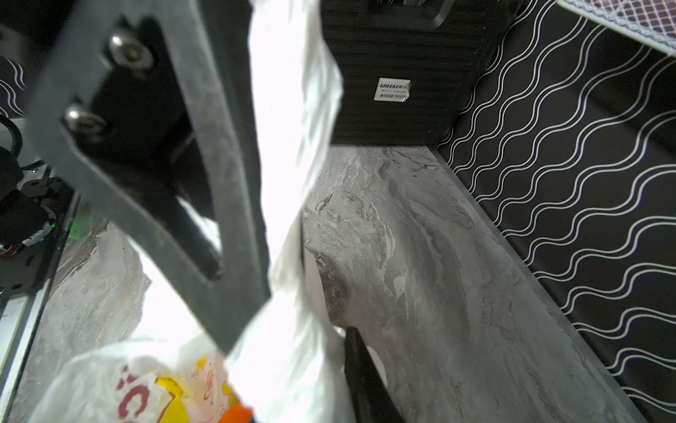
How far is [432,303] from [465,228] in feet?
0.55

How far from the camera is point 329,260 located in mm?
388

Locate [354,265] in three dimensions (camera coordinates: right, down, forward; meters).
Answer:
(0.043, 0.088, 0.387)

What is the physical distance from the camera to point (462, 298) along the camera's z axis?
1.223 feet

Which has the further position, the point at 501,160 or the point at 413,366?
the point at 501,160

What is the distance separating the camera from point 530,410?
0.30 m

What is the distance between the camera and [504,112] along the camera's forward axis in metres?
0.43

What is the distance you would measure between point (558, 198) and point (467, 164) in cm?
17.5

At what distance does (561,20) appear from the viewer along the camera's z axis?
339mm

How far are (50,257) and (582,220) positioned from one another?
78.8cm

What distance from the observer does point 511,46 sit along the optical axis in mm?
404

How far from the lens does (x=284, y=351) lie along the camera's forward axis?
0.05 m

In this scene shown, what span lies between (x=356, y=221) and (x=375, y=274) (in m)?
0.10

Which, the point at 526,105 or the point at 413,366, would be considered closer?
the point at 413,366

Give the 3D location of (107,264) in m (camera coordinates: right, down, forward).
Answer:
(-0.324, 0.079, 0.346)

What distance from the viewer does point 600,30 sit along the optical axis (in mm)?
306

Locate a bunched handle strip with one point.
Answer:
(289,109)
